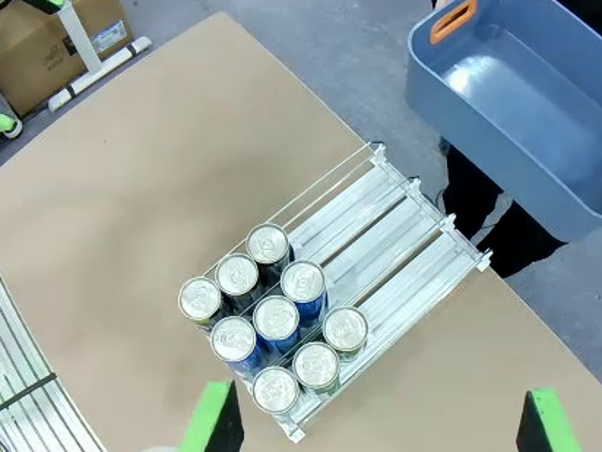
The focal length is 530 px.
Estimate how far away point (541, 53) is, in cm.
59.8
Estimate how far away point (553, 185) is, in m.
0.47
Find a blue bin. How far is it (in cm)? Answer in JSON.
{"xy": [513, 78], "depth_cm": 60.2}
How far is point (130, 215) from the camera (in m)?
0.76
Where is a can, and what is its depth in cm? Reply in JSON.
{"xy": [345, 322], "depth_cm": 58.5}
